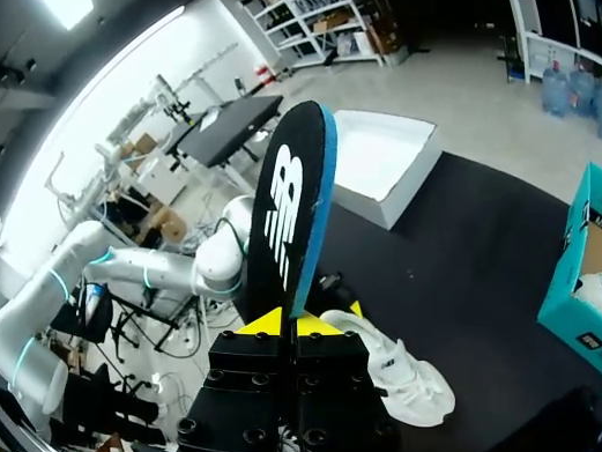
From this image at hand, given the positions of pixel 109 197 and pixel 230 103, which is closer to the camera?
pixel 230 103

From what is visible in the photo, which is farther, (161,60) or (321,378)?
(161,60)

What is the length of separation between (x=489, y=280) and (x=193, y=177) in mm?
3867

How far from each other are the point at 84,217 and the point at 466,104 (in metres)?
3.183

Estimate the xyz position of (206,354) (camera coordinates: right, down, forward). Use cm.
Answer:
(-67.5, 93.4, 150.3)

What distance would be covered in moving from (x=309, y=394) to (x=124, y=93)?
4.765 metres

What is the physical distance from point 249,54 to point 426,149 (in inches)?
192.14

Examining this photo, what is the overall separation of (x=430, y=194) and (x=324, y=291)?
0.347 meters

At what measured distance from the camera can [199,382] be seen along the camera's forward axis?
1385mm

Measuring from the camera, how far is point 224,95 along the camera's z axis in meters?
4.100

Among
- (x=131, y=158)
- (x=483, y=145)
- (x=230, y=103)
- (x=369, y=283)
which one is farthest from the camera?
(x=131, y=158)

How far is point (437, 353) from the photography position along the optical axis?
0.348 meters

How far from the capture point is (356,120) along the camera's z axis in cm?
74.4

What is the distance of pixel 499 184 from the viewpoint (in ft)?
1.449

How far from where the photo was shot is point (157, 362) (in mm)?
1665

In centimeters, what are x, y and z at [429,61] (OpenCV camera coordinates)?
(164.8, -205.0, 225.8)

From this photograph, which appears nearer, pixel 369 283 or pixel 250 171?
pixel 369 283

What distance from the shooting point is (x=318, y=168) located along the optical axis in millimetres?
93

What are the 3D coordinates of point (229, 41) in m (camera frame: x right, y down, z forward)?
(-1.326, -3.523, 3.536)

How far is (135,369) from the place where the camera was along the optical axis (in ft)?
5.708

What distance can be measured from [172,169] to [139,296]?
3.164m

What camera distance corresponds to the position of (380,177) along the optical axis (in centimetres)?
64.8

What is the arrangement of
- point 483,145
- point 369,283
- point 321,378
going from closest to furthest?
point 321,378 < point 369,283 < point 483,145
